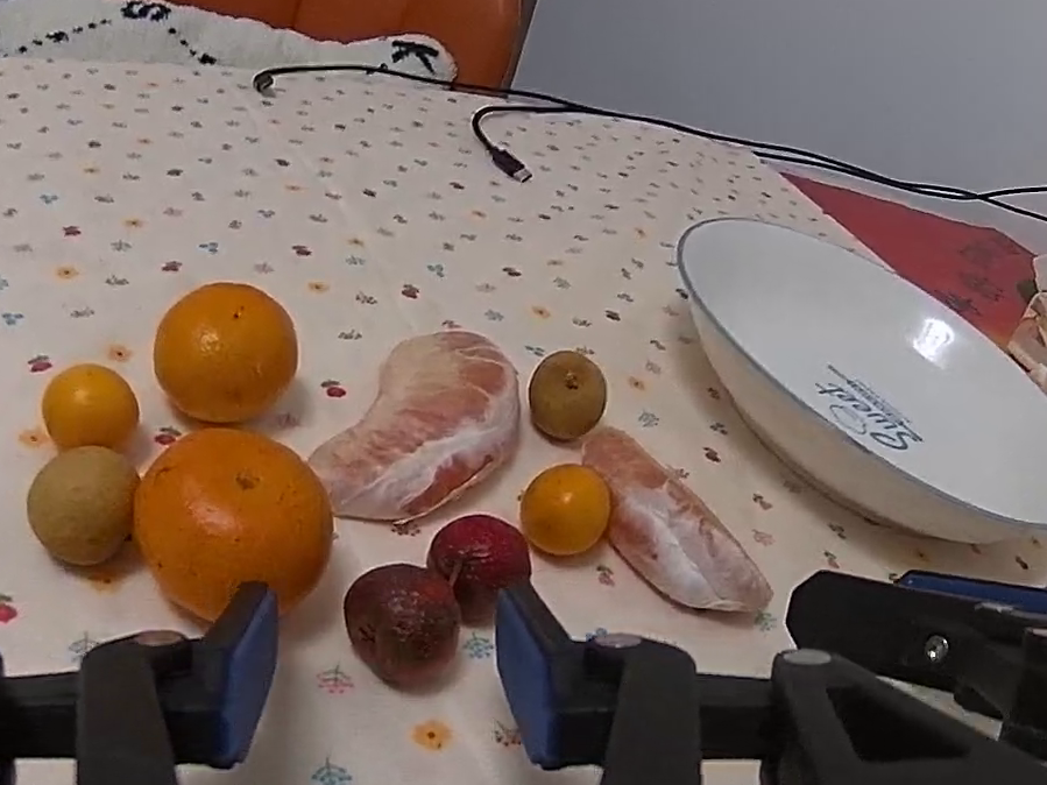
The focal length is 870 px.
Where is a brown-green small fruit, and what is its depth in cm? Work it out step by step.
Location: (564, 389)
Opposite edges: (567, 351), (567, 439)
Apparent span = 439 - 351 = 88 px
True span ≈ 2.7 cm
Depth = focal length * true span / apparent span = 870 * 2.7 / 88 = 26.7 cm
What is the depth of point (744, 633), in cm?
21.7
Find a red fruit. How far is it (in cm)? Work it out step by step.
Location: (402, 609)
Opposite edges: (346, 626), (458, 626)
Apparent span = 458 - 346 = 112 px
True span ≈ 2.4 cm
Depth = focal length * true span / apparent span = 870 * 2.4 / 112 = 18.6 cm
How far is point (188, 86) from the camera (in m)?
0.457
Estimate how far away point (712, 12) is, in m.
1.273
